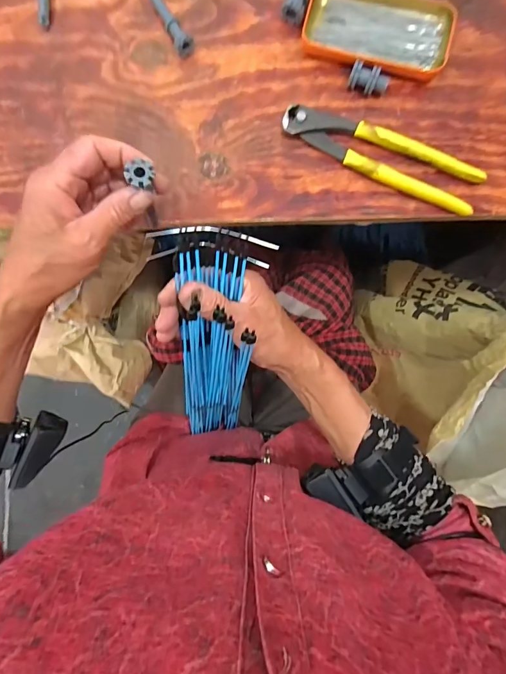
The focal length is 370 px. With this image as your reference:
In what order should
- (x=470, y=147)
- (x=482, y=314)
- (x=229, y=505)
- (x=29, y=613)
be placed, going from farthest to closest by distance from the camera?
(x=482, y=314) → (x=470, y=147) → (x=229, y=505) → (x=29, y=613)

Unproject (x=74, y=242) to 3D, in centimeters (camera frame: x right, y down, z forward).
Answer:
(-12.5, -6.7, 26.1)

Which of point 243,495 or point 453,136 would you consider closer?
point 243,495

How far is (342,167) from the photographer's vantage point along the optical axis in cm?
37.7

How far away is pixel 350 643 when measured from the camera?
0.605 feet

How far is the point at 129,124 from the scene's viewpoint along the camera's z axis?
0.38m

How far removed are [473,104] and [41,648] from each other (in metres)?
0.54

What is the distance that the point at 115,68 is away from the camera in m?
0.39

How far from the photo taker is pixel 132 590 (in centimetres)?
19.6

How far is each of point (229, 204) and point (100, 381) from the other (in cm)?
60.1

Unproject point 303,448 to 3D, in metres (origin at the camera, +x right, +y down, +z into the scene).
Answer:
(0.065, 0.144, 0.485)

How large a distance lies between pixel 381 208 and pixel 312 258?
251 mm

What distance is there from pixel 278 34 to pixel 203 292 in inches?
12.03

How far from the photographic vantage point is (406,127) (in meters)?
0.38

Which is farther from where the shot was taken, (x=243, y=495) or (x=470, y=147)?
(x=470, y=147)

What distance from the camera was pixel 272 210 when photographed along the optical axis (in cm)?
37.5

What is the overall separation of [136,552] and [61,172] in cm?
24.8

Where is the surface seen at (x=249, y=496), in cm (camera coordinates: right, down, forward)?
(-0.3, 12.7, 30.0)

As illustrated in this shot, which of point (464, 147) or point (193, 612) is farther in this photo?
point (464, 147)

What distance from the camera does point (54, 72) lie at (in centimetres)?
39.3

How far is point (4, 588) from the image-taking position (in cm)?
18.2

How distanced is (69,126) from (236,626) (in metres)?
0.45

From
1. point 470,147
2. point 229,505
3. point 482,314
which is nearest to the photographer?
point 229,505
